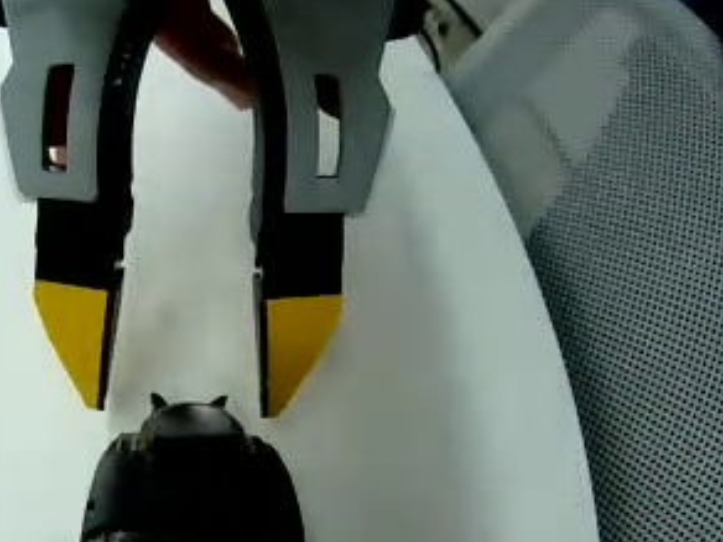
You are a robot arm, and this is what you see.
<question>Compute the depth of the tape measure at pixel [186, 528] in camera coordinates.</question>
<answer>About 3.2 inches.</answer>
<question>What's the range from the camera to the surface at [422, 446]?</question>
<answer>About 7.6 inches.</answer>
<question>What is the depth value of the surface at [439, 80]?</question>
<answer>About 14.1 inches.</answer>
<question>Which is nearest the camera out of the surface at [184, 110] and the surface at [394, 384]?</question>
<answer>The surface at [394, 384].</answer>
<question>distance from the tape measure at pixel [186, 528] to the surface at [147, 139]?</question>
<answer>About 8.3 inches.</answer>
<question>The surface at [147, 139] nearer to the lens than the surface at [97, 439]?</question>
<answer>No.</answer>
